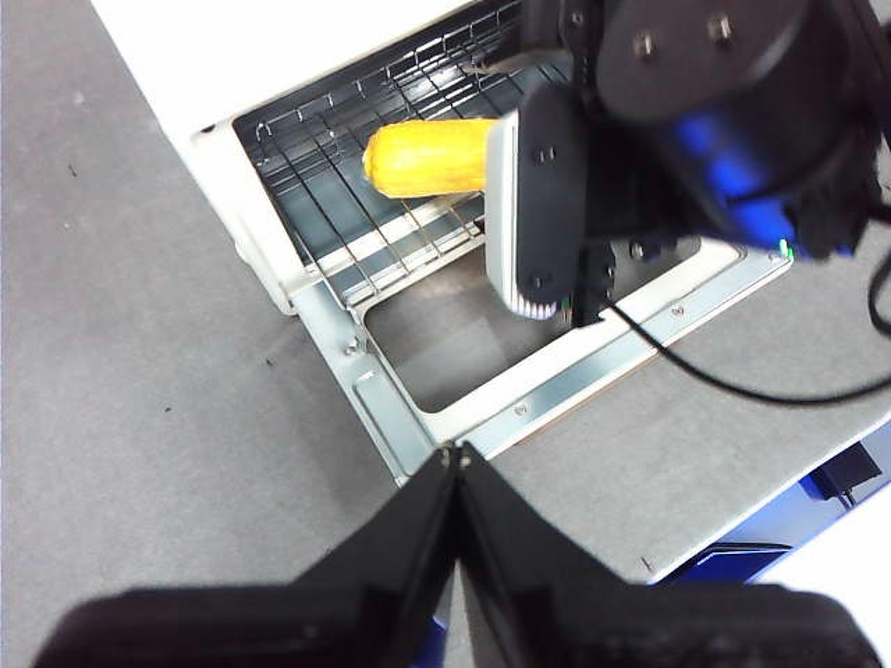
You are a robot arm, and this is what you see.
Estimate the left/right move needed to align the gripper with the corn. (in centimetres)
left 2.4
I'd like the distance from the camera to the corn. (in centimetres) Leave out the unit.
36.4
